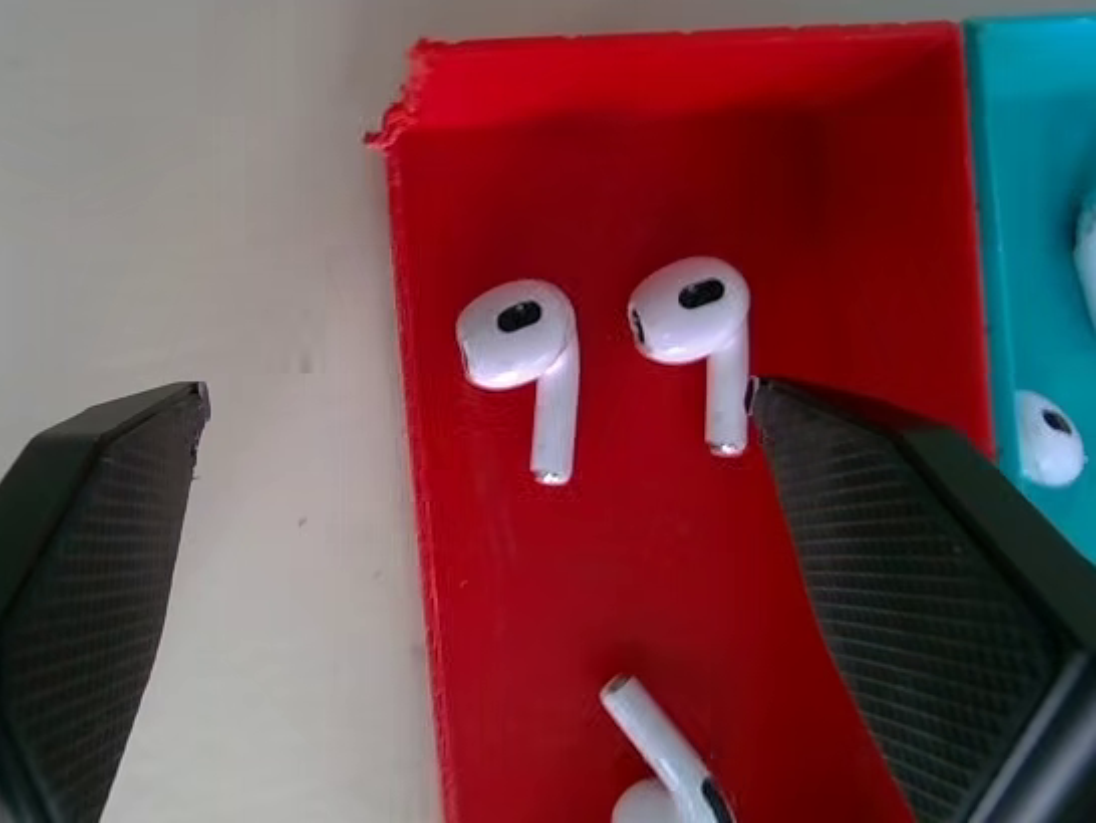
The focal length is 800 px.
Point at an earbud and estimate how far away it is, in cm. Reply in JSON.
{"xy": [687, 312], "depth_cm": 14.5}
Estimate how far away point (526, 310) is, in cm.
14.8
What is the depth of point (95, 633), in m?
0.07
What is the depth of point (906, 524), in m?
0.07
